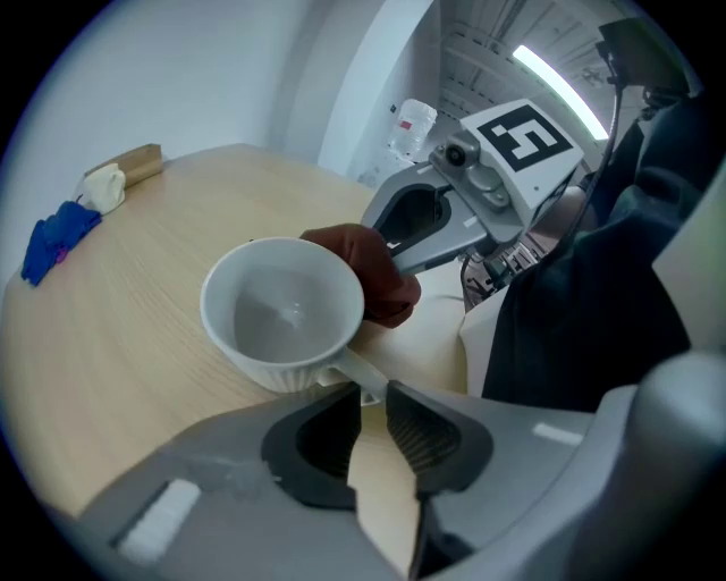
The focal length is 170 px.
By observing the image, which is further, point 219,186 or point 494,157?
point 219,186

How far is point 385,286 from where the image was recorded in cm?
11.6

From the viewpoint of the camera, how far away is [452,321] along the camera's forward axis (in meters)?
0.295

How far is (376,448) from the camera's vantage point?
132 mm

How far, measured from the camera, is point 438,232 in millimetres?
118

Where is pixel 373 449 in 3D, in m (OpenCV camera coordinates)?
(0.007, 0.152, 0.131)

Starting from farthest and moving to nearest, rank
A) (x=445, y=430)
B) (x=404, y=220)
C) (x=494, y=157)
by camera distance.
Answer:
1. (x=404, y=220)
2. (x=494, y=157)
3. (x=445, y=430)

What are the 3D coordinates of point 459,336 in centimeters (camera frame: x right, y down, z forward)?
(16.7, 7.8, 27.9)

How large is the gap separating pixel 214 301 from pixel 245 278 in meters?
0.028

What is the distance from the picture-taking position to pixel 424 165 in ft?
0.411

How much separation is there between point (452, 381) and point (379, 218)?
238 millimetres

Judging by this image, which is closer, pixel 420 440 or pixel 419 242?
pixel 420 440

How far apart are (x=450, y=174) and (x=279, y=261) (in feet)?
0.493

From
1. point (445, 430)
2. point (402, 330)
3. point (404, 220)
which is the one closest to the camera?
point (445, 430)

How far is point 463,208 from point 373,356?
180 mm

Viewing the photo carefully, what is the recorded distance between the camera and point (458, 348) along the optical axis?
261mm

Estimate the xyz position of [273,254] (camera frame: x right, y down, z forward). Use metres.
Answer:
(-0.069, -0.029, 0.118)

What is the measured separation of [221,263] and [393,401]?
0.145 meters

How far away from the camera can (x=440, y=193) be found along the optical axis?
12.2 centimetres

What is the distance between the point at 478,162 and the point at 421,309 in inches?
8.94

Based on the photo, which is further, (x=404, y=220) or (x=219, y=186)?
(x=219, y=186)

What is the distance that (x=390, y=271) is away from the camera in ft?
0.378

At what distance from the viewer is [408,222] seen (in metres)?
0.154
